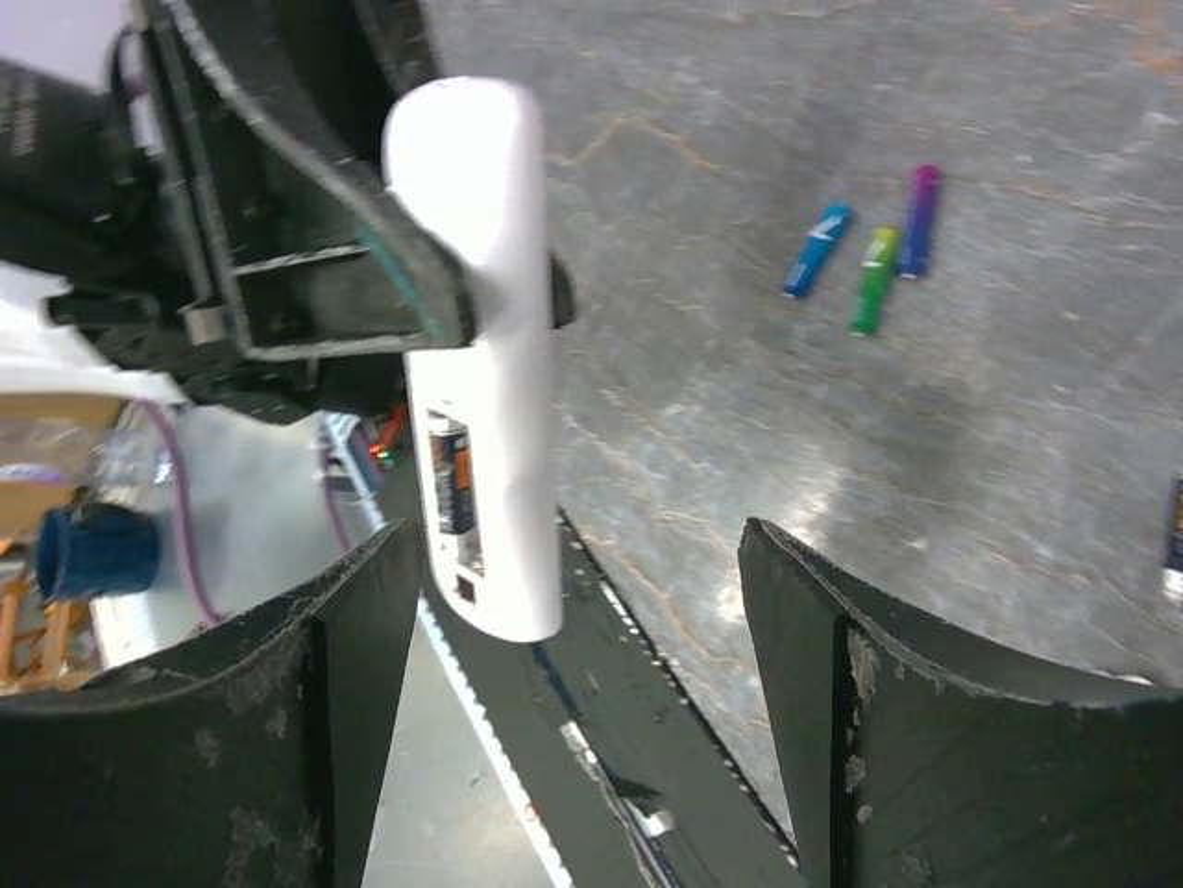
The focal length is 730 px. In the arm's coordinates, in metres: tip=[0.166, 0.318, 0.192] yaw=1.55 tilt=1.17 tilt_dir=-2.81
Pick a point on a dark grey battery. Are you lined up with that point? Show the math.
Dark grey battery: pixel (446, 433)
Where the gripper would land if lowered straight down: (866, 544)
Gap right in the image ≈ -0.046 m
Gap up in the image ≈ 0.027 m
Image right, in the arm's axes = (cos(yaw), sin(yaw)) = (cos(1.55), sin(1.55)) = (0.021, 1.000)
Image up, in the arm's axes = (-sin(yaw), cos(yaw)) = (-1.000, 0.021)
Move = gap right × image right + gap up × image up = -0.046 × (0.021, 1.000) + 0.027 × (-1.000, 0.021) = (-0.028, -0.045) m
Target = tip + move = (0.166, 0.318) + (-0.028, -0.045) = (0.138, 0.273) m
Length of the move = √((-0.028)² + (-0.045)²) = 0.053 m
Lined up (within 0.02 m)? 0.053 ≥ 0.02, so no
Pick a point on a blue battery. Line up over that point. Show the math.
Blue battery: pixel (827, 232)
Where the gripper would land if lowered straight down: (866, 544)
Gap right in the image ≈ -0.004 m
Gap up in the image ≈ 0.131 m
Image right, in the arm's axes = (cos(yaw), sin(yaw)) = (cos(1.55), sin(1.55)) = (0.021, 1.000)
Image up, in the arm's axes = (-sin(yaw), cos(yaw)) = (-1.000, 0.021)
Move = gap right × image right + gap up × image up = -0.004 × (0.021, 1.000) + 0.131 × (-1.000, 0.021) = (-0.131, -0.001) m
Target = tip + move = (0.166, 0.318) + (-0.131, -0.001) = (0.035, 0.317) m
Length of the move = √((-0.131)² + (-0.001)²) = 0.131 m
Lined up already (within 0.02 m)? 0.131 ≥ 0.02, so no
